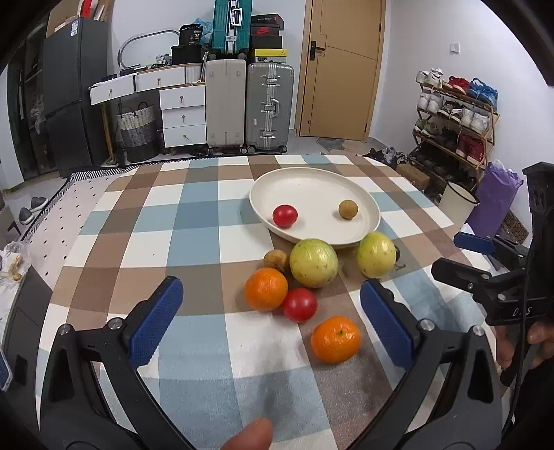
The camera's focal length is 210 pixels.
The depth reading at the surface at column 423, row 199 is 46.8 centimeters.
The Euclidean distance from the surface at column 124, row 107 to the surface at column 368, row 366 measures 248.3 centimeters.
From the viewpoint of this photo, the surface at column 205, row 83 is 154.9 centimeters away.
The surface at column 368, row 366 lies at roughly 16.9 centimeters from the camera.
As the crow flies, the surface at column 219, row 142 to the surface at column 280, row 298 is 196.5 centimeters.
